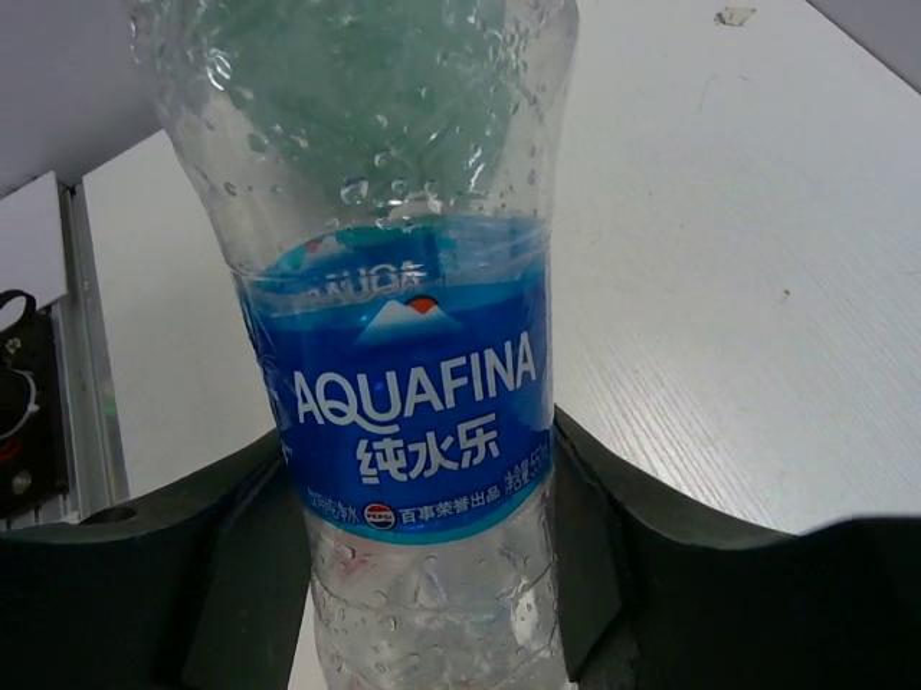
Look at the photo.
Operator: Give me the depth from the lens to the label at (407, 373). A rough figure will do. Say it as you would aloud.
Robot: Eighty-seven millimetres
